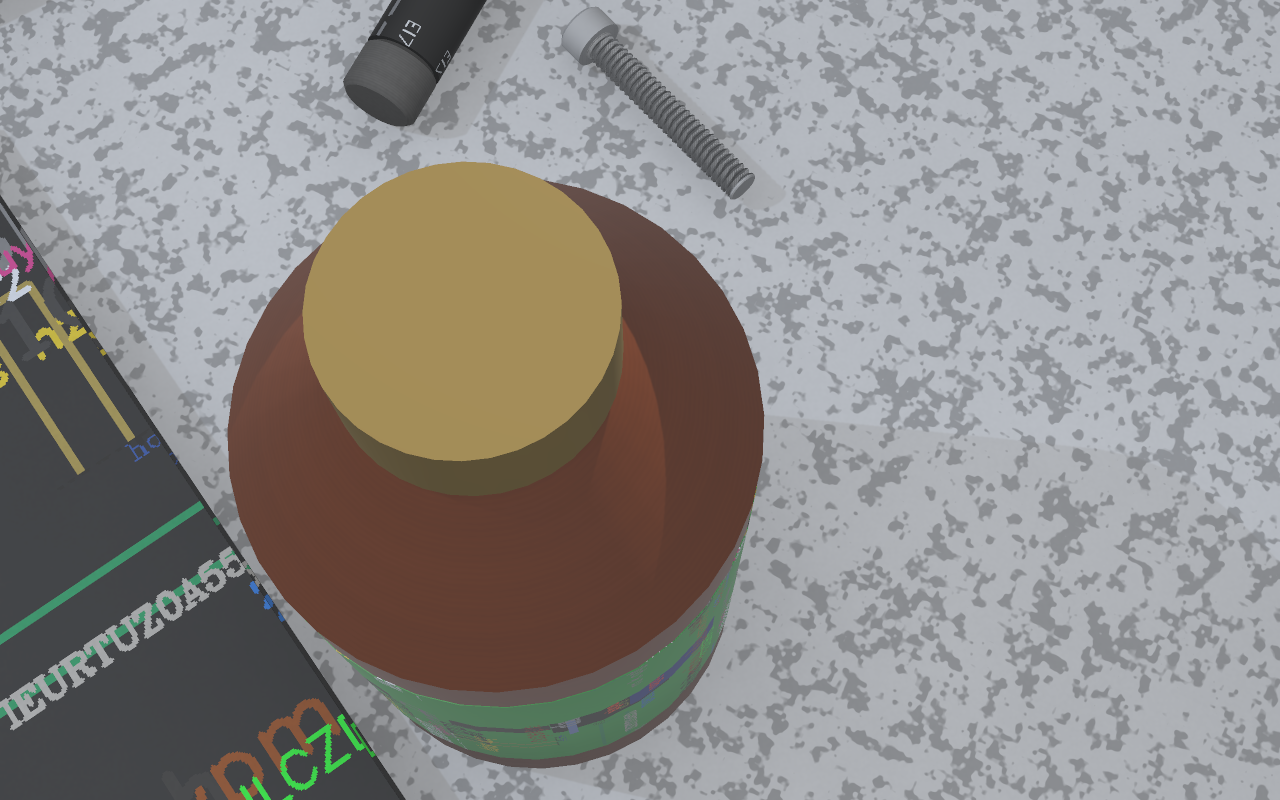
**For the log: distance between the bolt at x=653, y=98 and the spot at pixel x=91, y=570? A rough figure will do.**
12cm

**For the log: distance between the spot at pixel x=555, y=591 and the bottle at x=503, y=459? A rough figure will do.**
3cm

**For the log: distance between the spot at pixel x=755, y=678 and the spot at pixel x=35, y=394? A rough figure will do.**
12cm

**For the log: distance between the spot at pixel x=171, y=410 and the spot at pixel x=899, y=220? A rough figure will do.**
13cm

